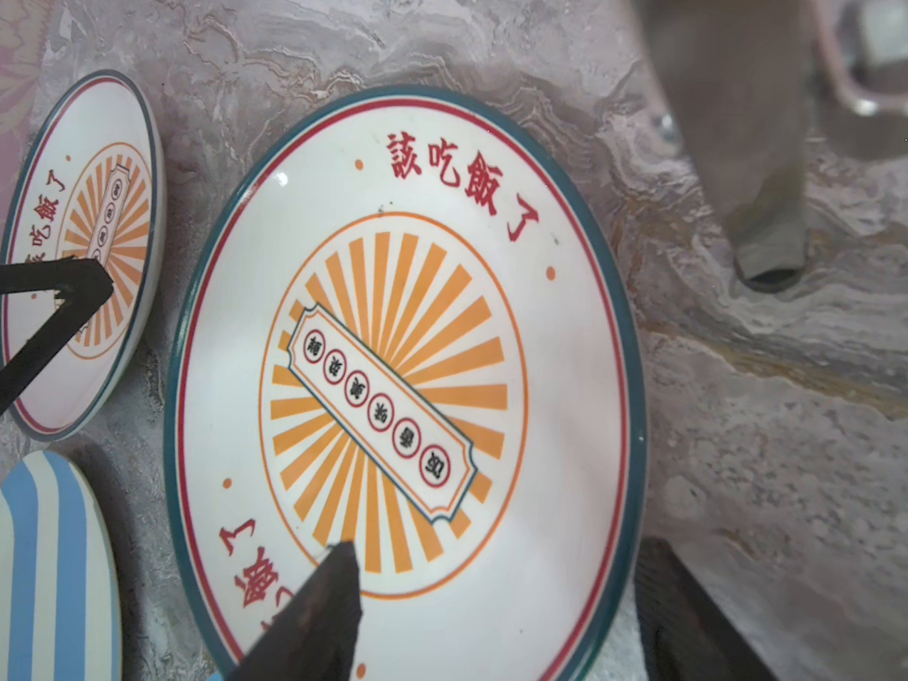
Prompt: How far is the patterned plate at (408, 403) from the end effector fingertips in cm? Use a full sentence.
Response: Distance from the claw tips to the patterned plate at (408, 403) is estimated at 7.9 cm.

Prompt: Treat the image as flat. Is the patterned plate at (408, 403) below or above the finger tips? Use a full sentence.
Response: In the image, the patterned plate at (408, 403) is above the finger tips.

